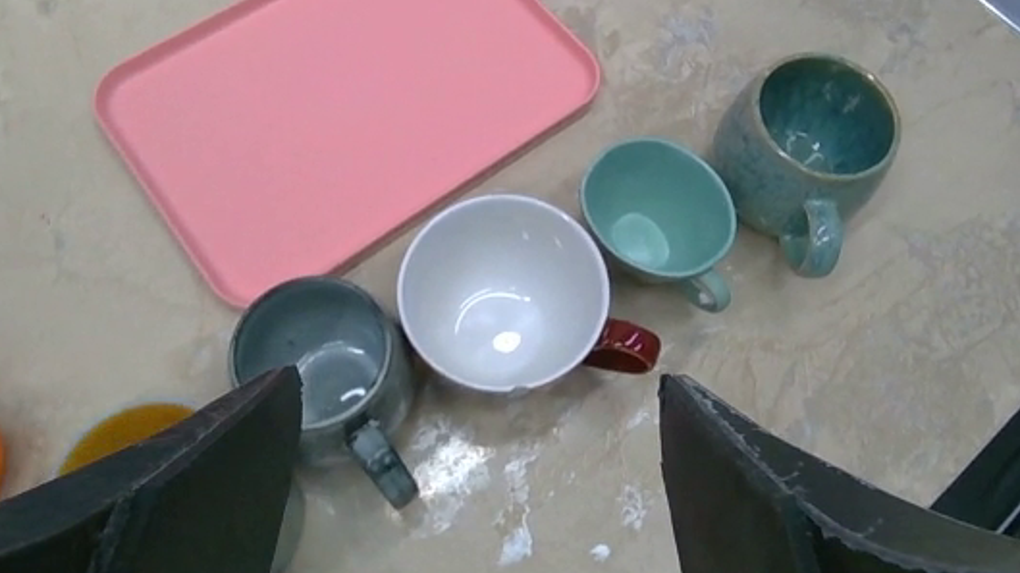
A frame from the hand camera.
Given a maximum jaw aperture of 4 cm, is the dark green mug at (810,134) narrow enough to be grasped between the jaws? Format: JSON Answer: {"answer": false}
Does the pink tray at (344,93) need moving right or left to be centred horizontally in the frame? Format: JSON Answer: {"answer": "right"}
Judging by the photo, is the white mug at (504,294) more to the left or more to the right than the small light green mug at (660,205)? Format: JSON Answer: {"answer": "left"}
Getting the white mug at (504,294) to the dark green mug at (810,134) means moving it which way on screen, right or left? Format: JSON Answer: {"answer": "right"}
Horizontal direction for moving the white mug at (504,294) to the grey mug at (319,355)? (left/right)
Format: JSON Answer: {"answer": "left"}
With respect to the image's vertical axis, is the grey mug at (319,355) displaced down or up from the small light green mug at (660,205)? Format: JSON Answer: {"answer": "down"}
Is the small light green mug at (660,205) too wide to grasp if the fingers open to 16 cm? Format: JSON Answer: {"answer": false}
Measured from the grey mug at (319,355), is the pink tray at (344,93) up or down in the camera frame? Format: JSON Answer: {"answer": "up"}
